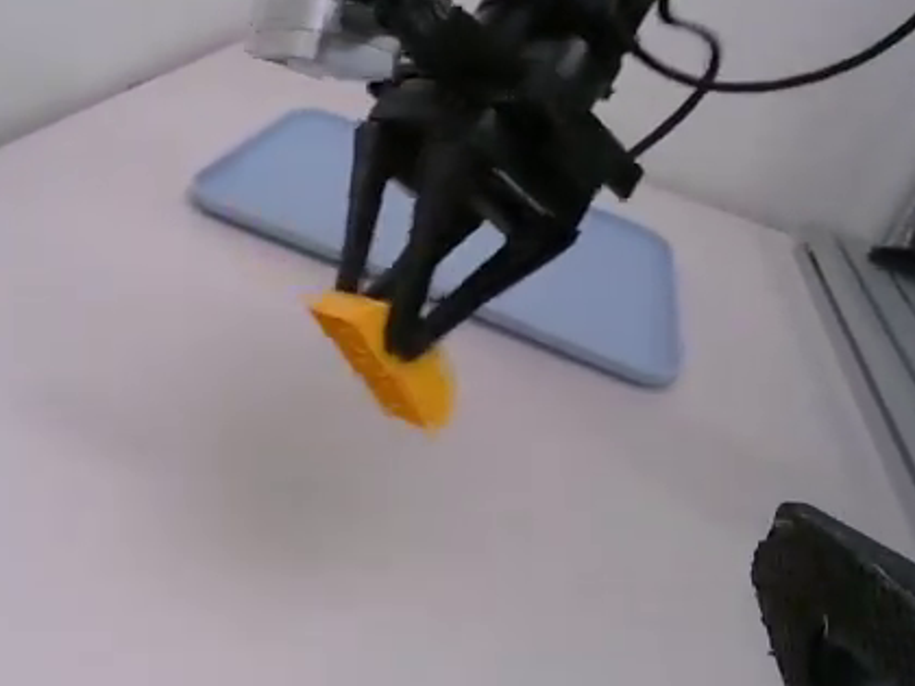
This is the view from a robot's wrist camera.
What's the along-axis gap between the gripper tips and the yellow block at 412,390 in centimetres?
18.5
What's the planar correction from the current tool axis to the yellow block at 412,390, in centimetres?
2.6 right and 11.3 down
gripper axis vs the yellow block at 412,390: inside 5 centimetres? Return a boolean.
false
